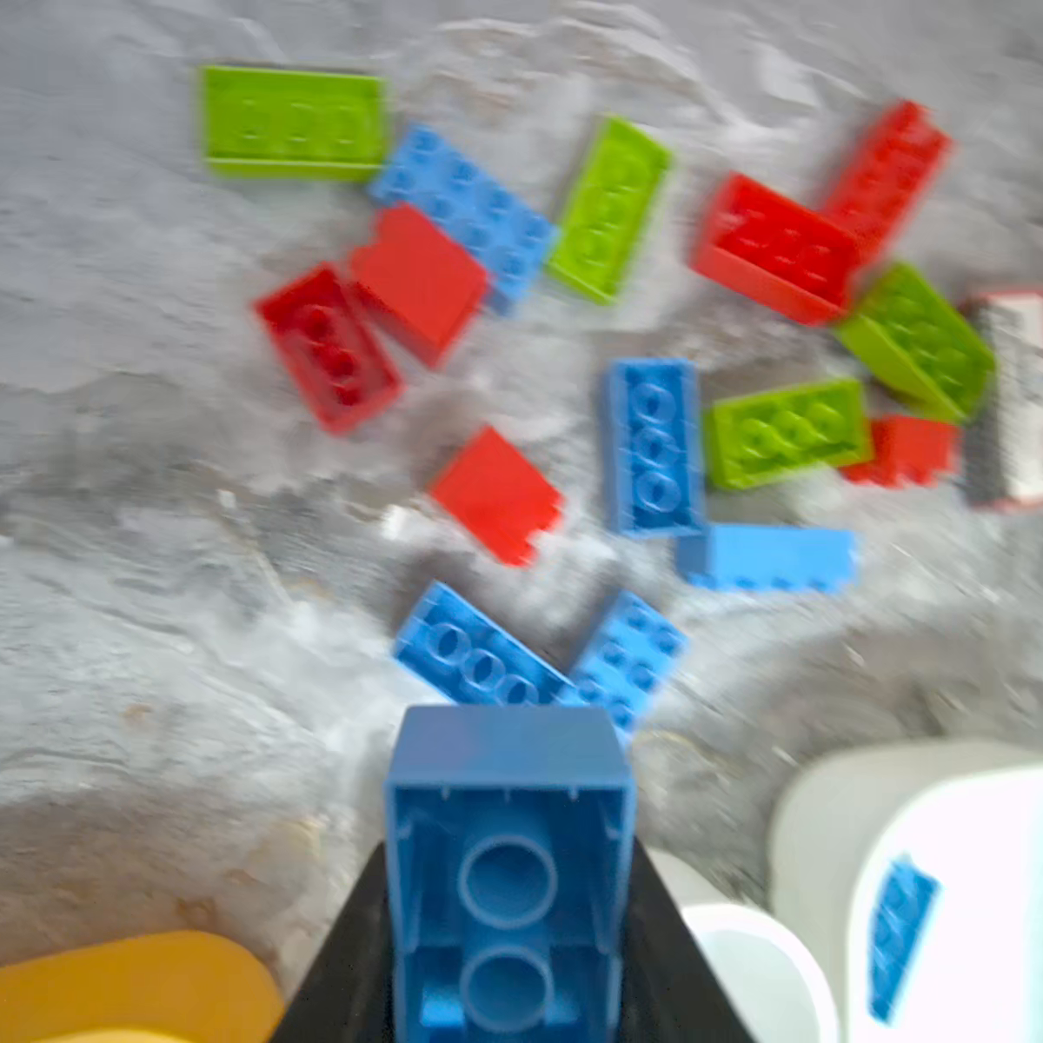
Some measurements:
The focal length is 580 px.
After a quarter turn clockwise of the image, which of the blue brick located at (430, 179) or the blue lego located at (512, 784) lies closer to the left edge?
the blue lego
Which way do you tap the green brick located at (627, 164), right or left in this view, to close the gap between it and the blue brick located at (430, 179)?
left
To increase the gap between the blue brick located at (430, 179) and the green brick located at (627, 164) by moving only the blue brick located at (430, 179), do I sweep it right or left in the image?
left
Suppose someone stood far beyond both objects, looking straight back toward the camera. Which would be nearer to them, the green brick located at (627, 164) or the blue lego located at (512, 784)?
the green brick
